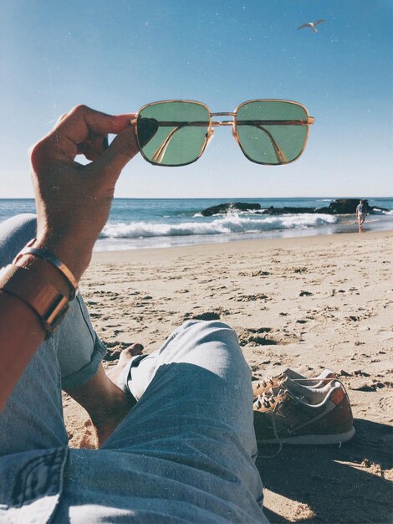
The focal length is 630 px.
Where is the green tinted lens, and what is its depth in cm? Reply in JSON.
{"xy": [272, 131], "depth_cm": 49.9}
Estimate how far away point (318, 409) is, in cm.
51.6
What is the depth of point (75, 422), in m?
0.574
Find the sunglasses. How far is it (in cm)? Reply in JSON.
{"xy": [247, 128], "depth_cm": 49.7}
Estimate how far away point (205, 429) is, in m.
0.353
